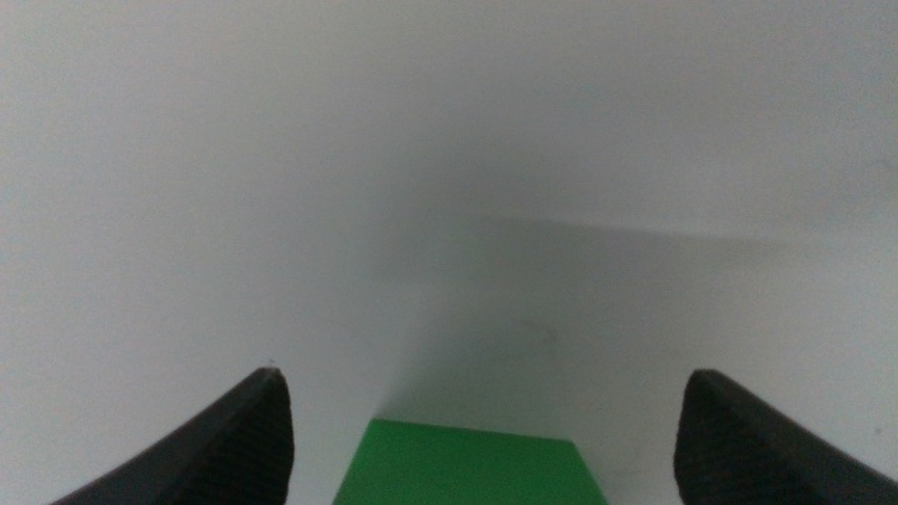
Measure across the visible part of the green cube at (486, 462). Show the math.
Actual size ≈ 5.6 cm
Endpoints: (351, 462), (584, 462)
Size in pixels = 584 − 351 = 233 px
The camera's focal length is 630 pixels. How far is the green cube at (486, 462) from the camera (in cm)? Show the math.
Depth = focal length × actual size ÷ size in pixels = 630 × 5.6 ÷ 233 = 15.1 cm
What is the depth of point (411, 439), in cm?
15.1
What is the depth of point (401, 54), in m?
0.143
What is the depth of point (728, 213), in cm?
14.7
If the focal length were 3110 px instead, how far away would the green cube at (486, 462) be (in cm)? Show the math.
Depth = focal length × actual size ÷ size in pixels = 3110 × 5.6 ÷ 233 = 74.7 cm
